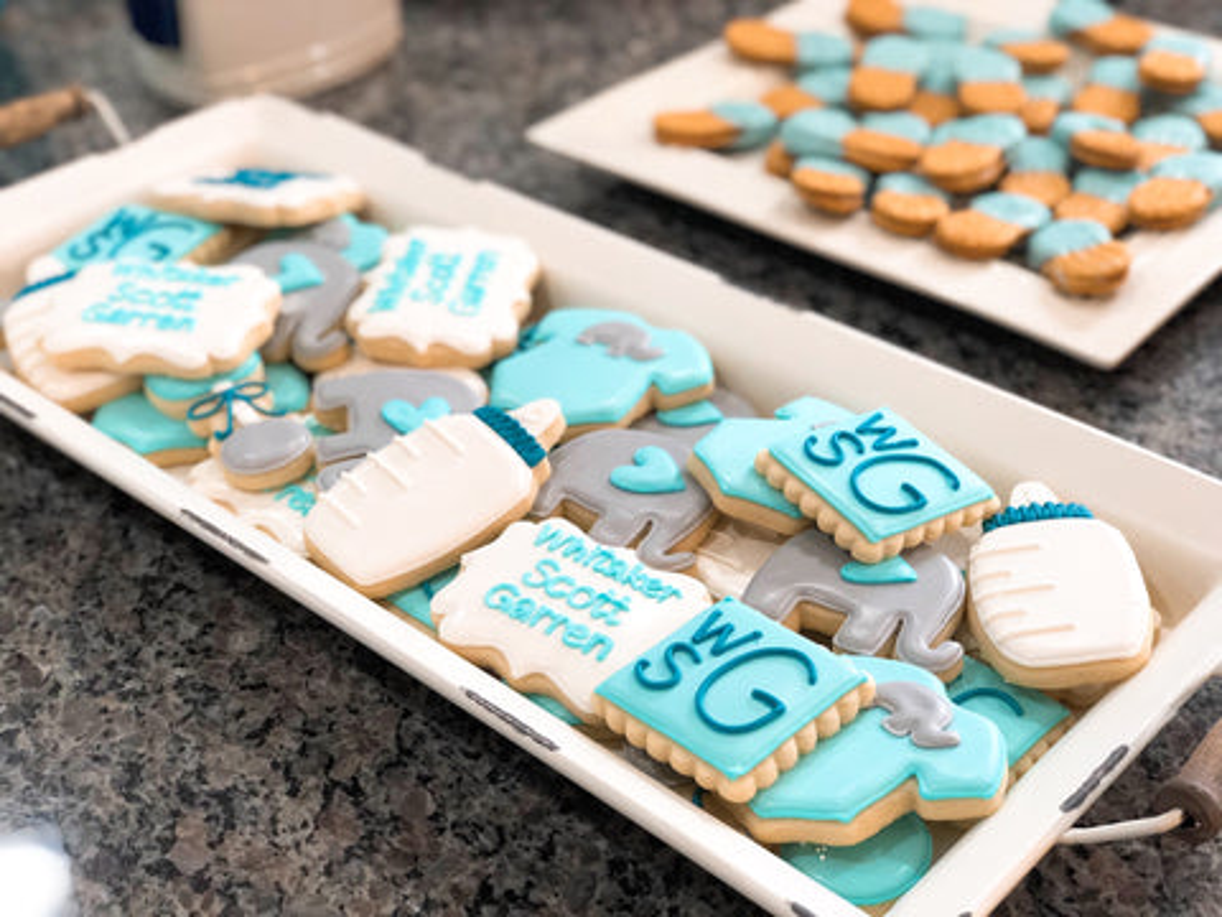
**Tell me how long the white iced cookie at 561,610 is, end to end. Round it.**
Approximately 0.09 m.

**Give me the depth of the decorated sugar cookie at 887,767. Round it.**
Approximately 0.62 m.

**I want to know how far the white iced cookie at 561,610 is from the decorated sugar cookie at 887,767. Round it.**
Approximately 0.12 m.

